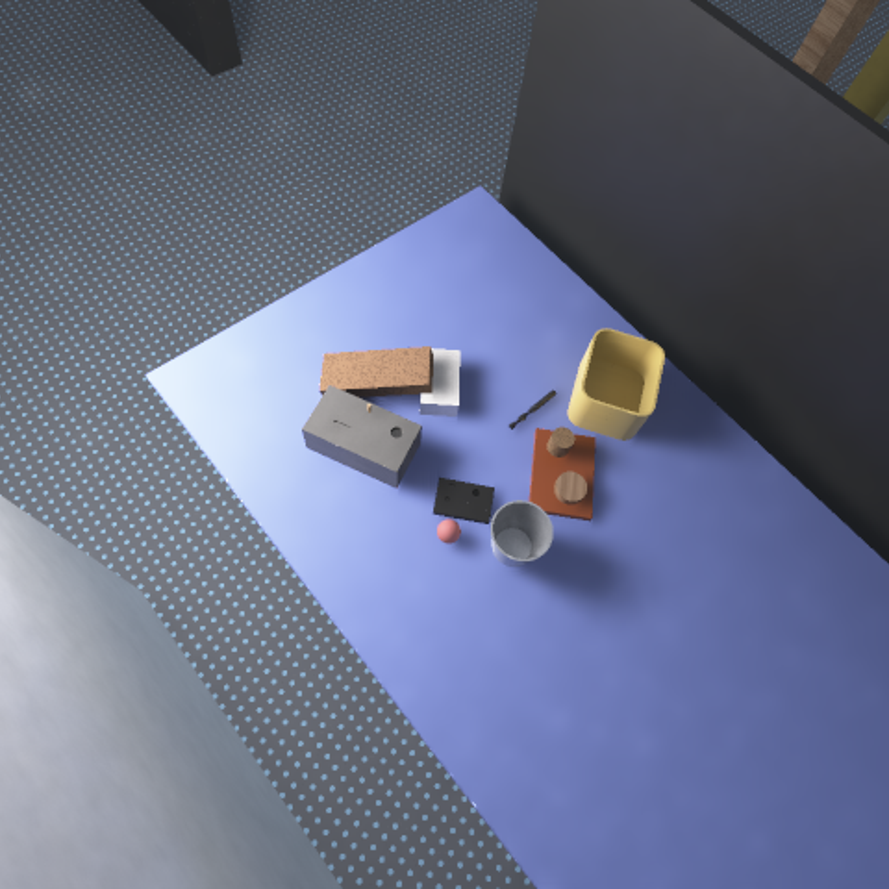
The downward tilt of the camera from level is 64 deg.
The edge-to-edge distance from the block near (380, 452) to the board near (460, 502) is 49 millimeters.
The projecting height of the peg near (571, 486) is 15 millimeters.
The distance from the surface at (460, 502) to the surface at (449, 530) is 58 millimeters.
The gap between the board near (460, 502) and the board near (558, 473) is 53 millimeters.
